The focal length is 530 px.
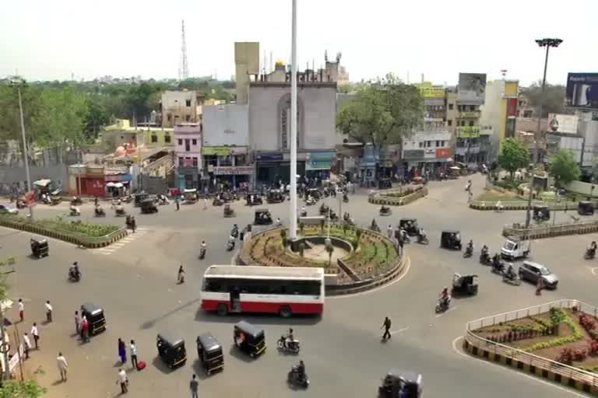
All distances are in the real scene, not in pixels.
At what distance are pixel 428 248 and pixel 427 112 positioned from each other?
38.6m

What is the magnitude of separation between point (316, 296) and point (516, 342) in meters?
8.65

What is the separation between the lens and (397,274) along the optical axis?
30125 millimetres

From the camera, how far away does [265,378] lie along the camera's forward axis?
19047 mm

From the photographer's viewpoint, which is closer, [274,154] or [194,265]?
[194,265]

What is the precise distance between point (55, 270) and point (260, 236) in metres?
12.8

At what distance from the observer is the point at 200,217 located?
43656mm

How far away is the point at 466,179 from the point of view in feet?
214

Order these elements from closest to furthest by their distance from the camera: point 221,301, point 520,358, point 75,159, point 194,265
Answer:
point 520,358 < point 221,301 < point 194,265 < point 75,159

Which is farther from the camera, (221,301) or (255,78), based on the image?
(255,78)

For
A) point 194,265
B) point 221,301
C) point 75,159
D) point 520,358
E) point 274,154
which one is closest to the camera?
point 520,358

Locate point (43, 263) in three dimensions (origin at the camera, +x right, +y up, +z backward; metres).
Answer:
(-15.51, -3.94, -31.86)

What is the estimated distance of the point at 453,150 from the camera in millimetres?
73125

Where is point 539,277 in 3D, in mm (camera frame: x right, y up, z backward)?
(13154, -4314, -28672)

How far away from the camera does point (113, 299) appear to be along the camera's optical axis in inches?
1033

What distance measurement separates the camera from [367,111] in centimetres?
5884

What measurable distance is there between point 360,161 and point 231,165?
54.9 feet

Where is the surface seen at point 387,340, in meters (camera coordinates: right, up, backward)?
(3.71, -5.96, -22.03)

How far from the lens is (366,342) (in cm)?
2186

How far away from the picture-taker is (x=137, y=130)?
76938 millimetres

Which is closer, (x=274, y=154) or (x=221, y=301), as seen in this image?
(x=221, y=301)

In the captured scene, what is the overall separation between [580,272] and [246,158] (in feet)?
115

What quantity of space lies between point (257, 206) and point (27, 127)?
29.9m
